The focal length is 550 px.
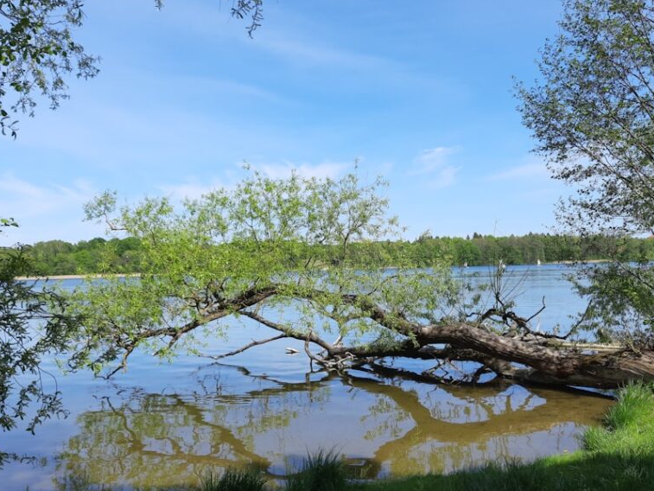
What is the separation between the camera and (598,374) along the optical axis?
11.3 m

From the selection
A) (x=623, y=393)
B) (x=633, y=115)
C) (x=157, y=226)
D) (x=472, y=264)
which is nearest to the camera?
(x=623, y=393)

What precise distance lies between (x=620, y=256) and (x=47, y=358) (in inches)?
644

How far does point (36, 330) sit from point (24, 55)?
242cm

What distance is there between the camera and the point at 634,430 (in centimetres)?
786

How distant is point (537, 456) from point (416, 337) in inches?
231

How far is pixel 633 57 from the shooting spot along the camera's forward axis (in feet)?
36.1

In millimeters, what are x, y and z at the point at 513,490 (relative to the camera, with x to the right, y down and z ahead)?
(1916, 2515, 5527)

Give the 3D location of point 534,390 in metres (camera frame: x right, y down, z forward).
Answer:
(4.96, 3.47, 12.94)

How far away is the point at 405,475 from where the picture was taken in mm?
7676

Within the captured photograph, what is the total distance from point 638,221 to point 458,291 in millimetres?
4575

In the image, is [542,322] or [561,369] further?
[542,322]

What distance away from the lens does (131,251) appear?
13545mm

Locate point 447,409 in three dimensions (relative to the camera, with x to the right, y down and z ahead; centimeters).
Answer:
(263, 356, 1178)

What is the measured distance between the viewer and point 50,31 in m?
6.08

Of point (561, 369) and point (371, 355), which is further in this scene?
point (371, 355)

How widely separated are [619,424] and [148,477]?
7.22 m

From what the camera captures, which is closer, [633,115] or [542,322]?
[633,115]

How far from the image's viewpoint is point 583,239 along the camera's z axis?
41.4ft

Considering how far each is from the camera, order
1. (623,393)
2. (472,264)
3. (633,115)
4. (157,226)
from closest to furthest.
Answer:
1. (623,393)
2. (633,115)
3. (157,226)
4. (472,264)

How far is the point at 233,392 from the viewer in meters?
13.9

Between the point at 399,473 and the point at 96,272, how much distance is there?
8.96 meters

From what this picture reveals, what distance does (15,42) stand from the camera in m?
4.77
